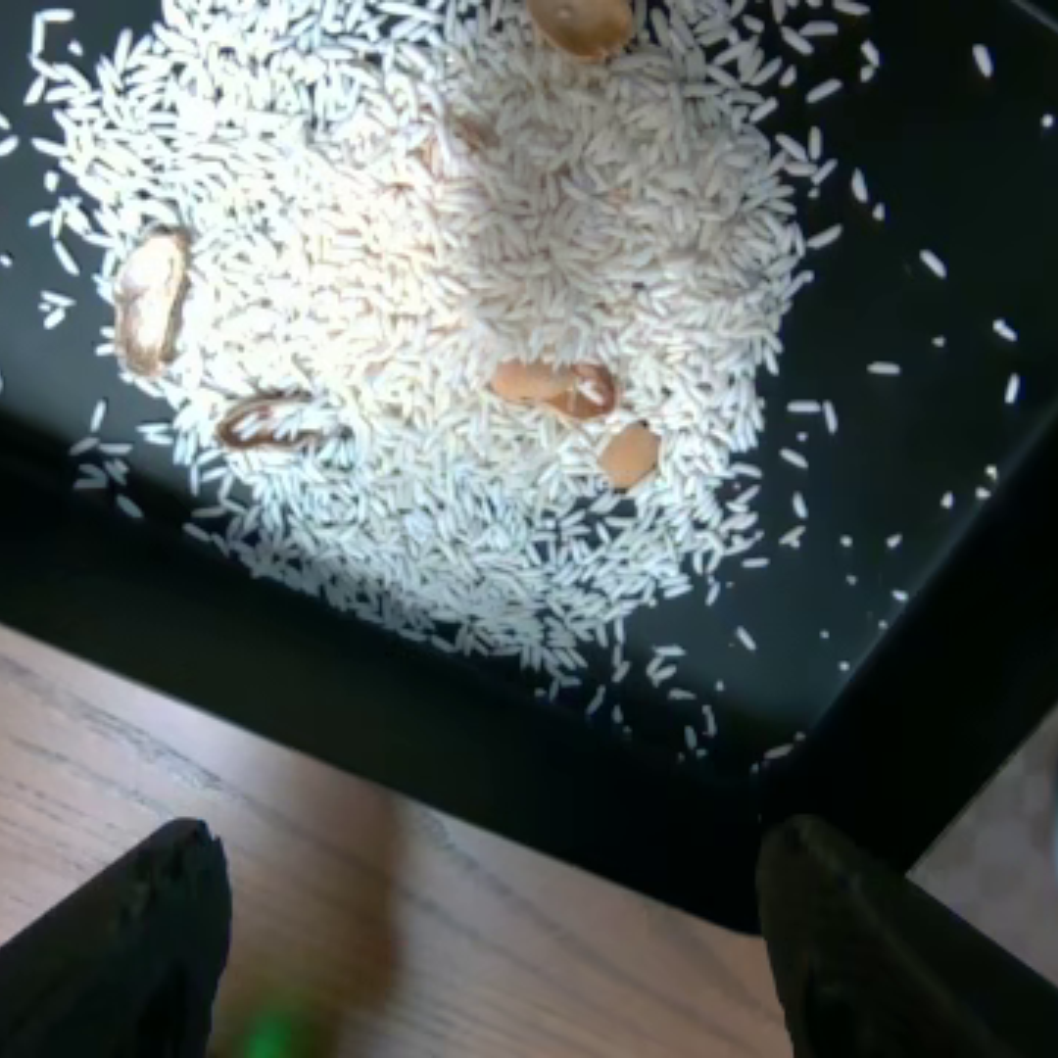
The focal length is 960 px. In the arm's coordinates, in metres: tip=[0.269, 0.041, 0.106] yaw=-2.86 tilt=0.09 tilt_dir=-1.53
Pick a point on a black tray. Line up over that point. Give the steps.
Black tray: at (127, 624)
Where the gripper would land: (471, 494)
Offset right in the image ≈ -0.067 m
Offset up in the image ≈ -0.018 m
Image right, in the arm's axes = (cos(yaw), sin(yaw)) = (cos(-2.86), sin(-2.86)) = (-0.961, -0.278)
Image up, in the arm's axes = (-sin(yaw), cos(yaw)) = (0.278, -0.961)
Move = offset right × image right + offset up × image up = -0.067 × (-0.961, -0.278) + (-0.018) × (0.278, -0.961) = (0.059, 0.036) m
Goal = tip + move = (0.269, 0.041) + (0.059, 0.036) = (0.328, 0.077) m
Distance to move = √(0.059² + 0.036²) = 0.069 m
Lined up to begin with (within 0.02 m)? 0.069 ≥ 0.02, so no
